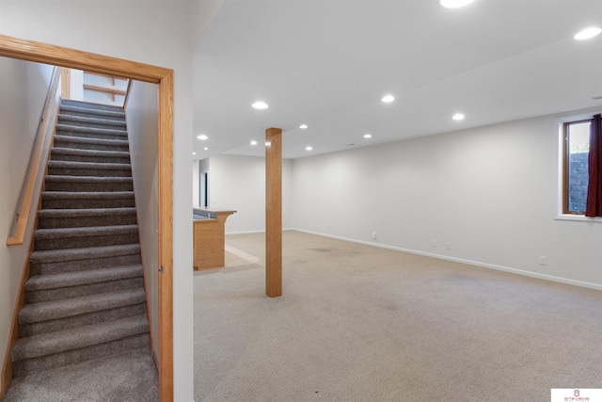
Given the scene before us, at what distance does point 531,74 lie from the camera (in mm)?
2877

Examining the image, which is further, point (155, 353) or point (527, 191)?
point (527, 191)

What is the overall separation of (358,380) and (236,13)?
2331 mm

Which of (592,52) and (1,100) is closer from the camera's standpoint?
(1,100)

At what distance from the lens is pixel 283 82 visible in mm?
2383

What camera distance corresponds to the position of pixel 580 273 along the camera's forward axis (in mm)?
4121

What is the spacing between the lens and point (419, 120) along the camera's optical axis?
183 inches

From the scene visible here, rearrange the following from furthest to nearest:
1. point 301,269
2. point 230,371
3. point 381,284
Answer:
point 301,269 → point 381,284 → point 230,371

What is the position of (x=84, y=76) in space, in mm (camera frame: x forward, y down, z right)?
(7418, -3075, -5369)

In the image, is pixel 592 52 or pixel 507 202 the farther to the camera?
pixel 507 202

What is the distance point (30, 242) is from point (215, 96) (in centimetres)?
205

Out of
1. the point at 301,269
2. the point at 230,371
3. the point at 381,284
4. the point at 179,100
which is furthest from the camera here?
the point at 301,269

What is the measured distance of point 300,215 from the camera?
32.1ft

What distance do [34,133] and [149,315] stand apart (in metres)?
1.95

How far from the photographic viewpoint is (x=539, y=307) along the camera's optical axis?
3367 millimetres

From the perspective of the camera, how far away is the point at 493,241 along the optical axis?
5020 millimetres

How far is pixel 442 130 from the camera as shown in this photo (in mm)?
5453

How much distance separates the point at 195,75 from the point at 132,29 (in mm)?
652

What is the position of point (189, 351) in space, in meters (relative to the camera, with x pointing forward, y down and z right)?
(1.79, 0.90, -0.67)

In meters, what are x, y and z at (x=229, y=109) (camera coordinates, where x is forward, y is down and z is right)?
(3.24, -0.99, -0.77)

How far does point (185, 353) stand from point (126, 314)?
3.82ft

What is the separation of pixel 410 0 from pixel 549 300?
154 inches

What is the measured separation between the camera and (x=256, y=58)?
1.97 meters
